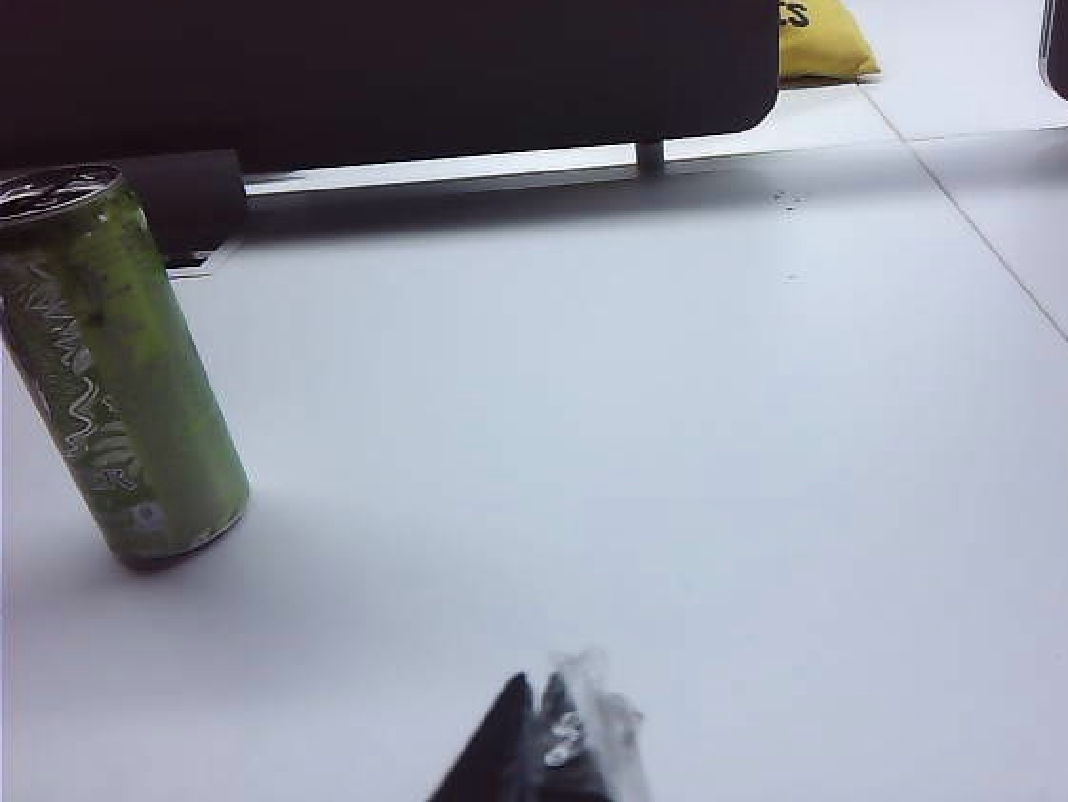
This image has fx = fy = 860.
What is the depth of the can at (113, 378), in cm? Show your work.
Actual size ≈ 15.1 cm
Opposite edges: (33, 173), (182, 553)
Apparent size = sqrt((182 - 33)^2 + (553 - 173)^2) = 408 px
Distance from the camera = focal length * actual size / apparent size = 860 * 15.1 / 408 = 31.8 cm
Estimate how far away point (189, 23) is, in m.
0.626
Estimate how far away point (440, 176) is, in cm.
72.9
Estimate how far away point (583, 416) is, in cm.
40.2
